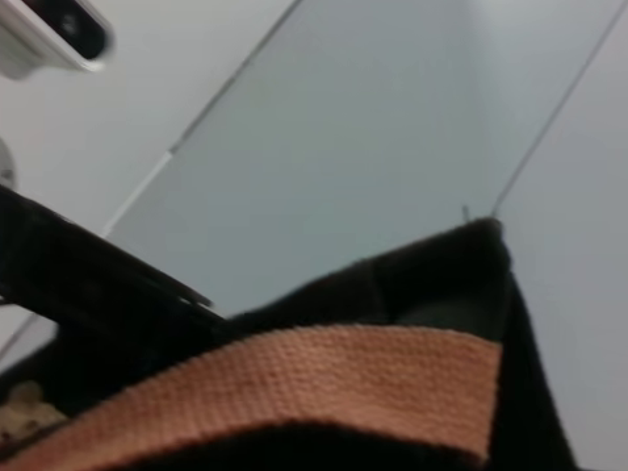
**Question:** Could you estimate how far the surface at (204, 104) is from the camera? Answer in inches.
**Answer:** about 36.3 in

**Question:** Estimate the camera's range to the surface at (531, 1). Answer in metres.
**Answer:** about 0.843 m

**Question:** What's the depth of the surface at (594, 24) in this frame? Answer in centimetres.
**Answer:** about 79.5 cm

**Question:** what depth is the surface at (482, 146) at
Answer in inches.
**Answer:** about 30.0 in

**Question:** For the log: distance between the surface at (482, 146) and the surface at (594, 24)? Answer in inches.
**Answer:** about 7.0 in

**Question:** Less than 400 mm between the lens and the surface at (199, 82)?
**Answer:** no

